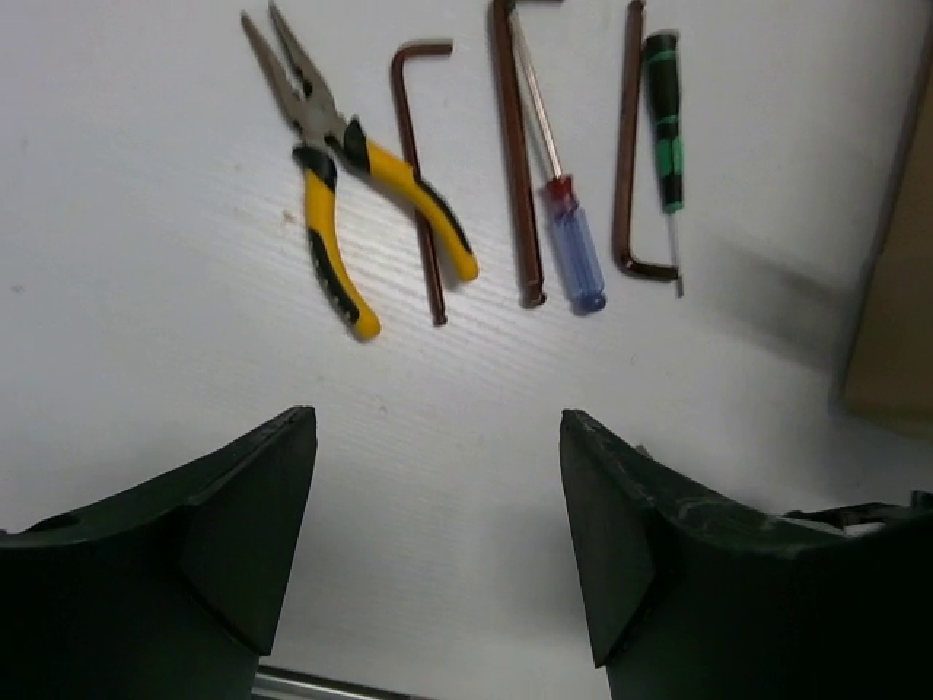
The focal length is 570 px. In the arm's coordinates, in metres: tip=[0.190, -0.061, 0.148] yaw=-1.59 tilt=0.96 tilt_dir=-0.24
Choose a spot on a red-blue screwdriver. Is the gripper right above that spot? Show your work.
Red-blue screwdriver: pixel (561, 204)
Where the gripper would land: (361, 399)
Error right in the picture: about 0.103 m
Error up in the picture: about 0.103 m
Picture right, in the arm's axes = (cos(yaw), sin(yaw)) = (cos(-1.59), sin(-1.59)) = (-0.019, -1.000)
Picture up, in the arm's axes = (-sin(yaw), cos(yaw)) = (1.000, -0.019)
Move = error right * picture right + error up * picture up = 0.103 * (-0.019, -1.000) + 0.103 * (1.000, -0.019) = (0.101, -0.105) m
Goal = tip + move = (0.190, -0.061) + (0.101, -0.105) = (0.291, -0.166) m
Length of the move = sqrt(0.101^2 + (-0.105)^2) = 0.146 m
Lined up (within 0.02 m)? 0.146 >= 0.02, so no
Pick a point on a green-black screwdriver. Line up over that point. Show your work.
Green-black screwdriver: pixel (666, 131)
Where the gripper would land: (361, 399)
Error right in the picture: about 0.168 m
Error up in the picture: about 0.150 m
Picture right, in the arm's axes = (cos(yaw), sin(yaw)) = (cos(-1.59), sin(-1.59)) = (-0.019, -1.000)
Picture up, in the arm's axes = (-sin(yaw), cos(yaw)) = (1.000, -0.019)
Move = error right * picture right + error up * picture up = 0.168 * (-0.019, -1.000) + 0.150 * (1.000, -0.019) = (0.147, -0.171) m
Goal = tip + move = (0.190, -0.061) + (0.147, -0.171) = (0.337, -0.232) m
Length of the move = sqrt(0.147^2 + (-0.171)^2) = 0.225 m
Lined up before moving (within 0.02 m)? 0.225 >= 0.02, so no
